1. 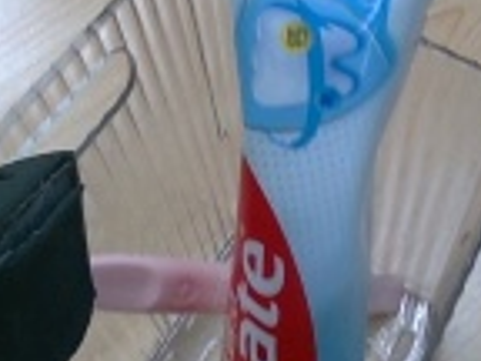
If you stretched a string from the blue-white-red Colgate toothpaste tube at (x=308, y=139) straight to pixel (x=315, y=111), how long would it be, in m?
0.005 m
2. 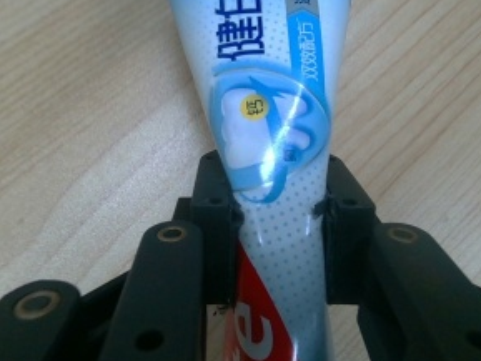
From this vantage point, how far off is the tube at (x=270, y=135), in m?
0.084 m
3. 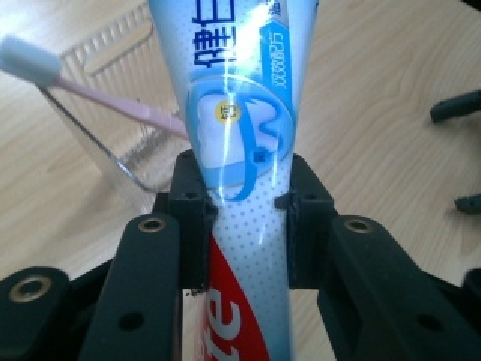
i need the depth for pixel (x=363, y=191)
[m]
0.289 m
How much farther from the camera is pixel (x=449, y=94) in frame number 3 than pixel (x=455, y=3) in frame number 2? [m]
0.211 m
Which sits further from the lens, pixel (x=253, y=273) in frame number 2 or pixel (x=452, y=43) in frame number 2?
pixel (x=452, y=43) in frame number 2
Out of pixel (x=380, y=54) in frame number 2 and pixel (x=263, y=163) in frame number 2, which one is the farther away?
pixel (x=380, y=54) in frame number 2
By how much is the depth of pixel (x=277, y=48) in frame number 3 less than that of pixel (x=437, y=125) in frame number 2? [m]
0.043 m
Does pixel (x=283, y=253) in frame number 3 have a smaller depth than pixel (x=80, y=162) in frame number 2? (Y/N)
Y
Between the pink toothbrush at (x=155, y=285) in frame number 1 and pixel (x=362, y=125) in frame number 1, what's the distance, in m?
0.058 m
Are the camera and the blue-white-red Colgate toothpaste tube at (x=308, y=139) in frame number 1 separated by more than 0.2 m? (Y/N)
N
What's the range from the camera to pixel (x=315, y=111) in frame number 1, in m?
0.129 m
